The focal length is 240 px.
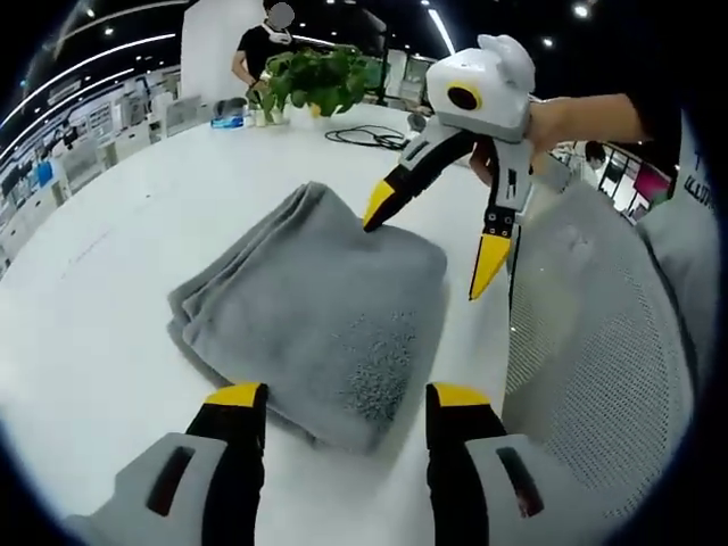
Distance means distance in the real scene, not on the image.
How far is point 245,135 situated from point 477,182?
658 mm

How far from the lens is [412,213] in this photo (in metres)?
0.335

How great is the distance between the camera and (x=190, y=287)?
14.7cm

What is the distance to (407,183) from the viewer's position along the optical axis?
0.194 metres

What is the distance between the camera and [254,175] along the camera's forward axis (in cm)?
37.3

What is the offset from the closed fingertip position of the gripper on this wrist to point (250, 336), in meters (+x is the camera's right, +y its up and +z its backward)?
(-0.063, 0.014, -0.013)

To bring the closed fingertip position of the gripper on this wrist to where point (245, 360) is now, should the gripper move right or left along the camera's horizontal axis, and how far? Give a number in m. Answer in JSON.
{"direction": "left", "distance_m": 0.063}

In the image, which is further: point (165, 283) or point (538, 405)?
point (165, 283)

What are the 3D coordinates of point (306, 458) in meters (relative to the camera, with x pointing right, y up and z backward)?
(-0.032, -0.115, -0.119)

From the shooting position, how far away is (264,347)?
134 millimetres

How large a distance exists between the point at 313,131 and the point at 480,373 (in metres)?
0.730

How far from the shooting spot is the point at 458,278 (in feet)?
0.827

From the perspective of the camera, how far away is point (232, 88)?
188.1 centimetres

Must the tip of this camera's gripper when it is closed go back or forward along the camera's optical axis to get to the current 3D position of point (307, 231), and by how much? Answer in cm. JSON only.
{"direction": "forward", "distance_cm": 7.7}

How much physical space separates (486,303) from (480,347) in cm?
5.9

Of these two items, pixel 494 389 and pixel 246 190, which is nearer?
pixel 494 389

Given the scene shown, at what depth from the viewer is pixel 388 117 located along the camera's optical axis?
991mm

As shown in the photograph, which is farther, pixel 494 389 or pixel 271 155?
pixel 271 155

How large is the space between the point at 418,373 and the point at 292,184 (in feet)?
1.060

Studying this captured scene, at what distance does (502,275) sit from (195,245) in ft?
1.242

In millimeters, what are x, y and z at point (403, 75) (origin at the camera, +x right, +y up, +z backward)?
(1154, 4964, -4328)

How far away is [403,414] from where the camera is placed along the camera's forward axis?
0.485 ft

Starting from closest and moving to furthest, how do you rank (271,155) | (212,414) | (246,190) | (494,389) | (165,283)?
(212,414) < (494,389) < (165,283) < (246,190) < (271,155)

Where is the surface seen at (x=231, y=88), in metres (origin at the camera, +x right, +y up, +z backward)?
(-1.455, 2.199, -1.873)

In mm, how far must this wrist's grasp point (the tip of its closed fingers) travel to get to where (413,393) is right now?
67

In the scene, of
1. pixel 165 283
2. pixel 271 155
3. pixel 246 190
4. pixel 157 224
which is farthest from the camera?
pixel 271 155

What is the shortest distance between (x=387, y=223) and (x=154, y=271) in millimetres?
295
